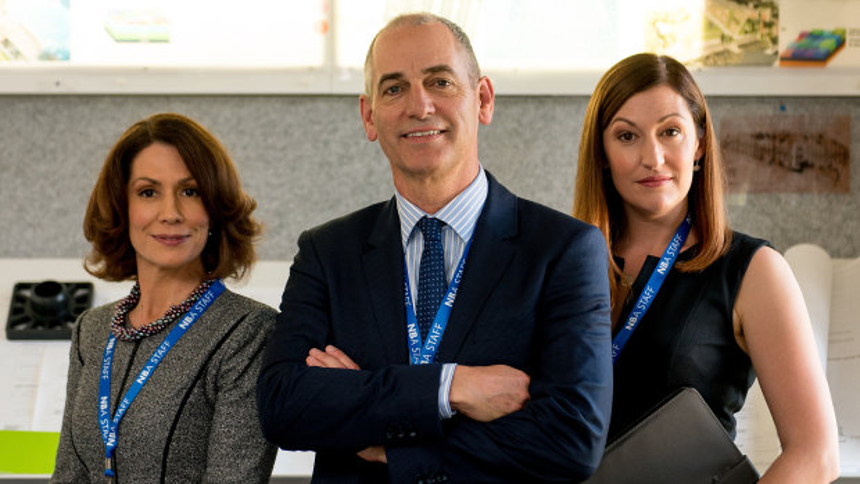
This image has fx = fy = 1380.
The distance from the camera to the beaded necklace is 221 cm.
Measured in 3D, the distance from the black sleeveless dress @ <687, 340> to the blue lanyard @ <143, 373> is 84 cm.
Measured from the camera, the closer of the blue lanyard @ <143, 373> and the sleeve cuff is the sleeve cuff.
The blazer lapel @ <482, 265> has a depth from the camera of 196 cm.
